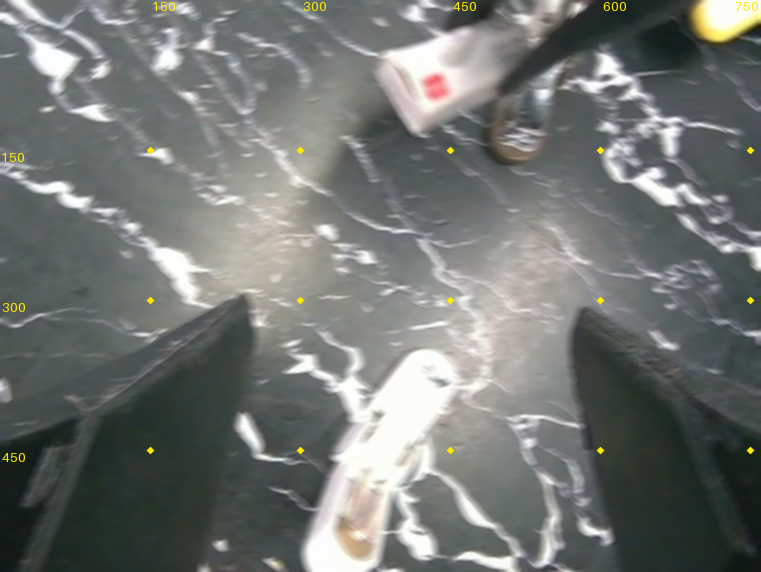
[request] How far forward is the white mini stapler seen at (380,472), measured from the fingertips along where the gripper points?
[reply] 0.3 inches
